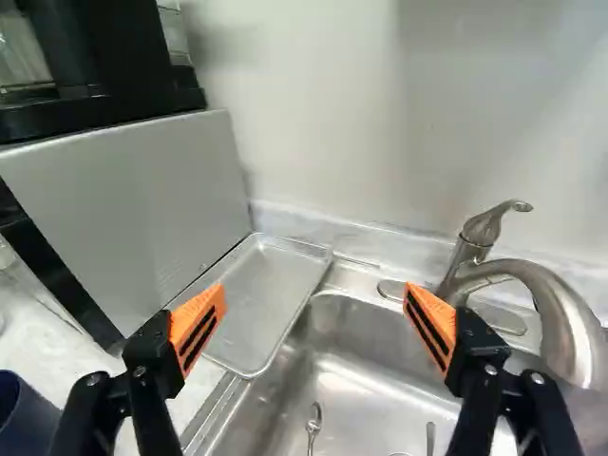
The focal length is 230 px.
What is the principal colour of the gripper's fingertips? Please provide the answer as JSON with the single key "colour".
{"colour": "orange"}
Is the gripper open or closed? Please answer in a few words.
The gripper is open.
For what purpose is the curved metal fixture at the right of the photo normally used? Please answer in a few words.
Dispensing water into the sink.
Tell me the distance between the shallow metal tray located at (267, 300) and the spot at (313, 240).
20 centimetres.
what depth is the shallow metal tray located at (267, 300) at
46 centimetres.
Please tell me the depth of the spot at (223, 147) as seen from the camera.
46 centimetres.
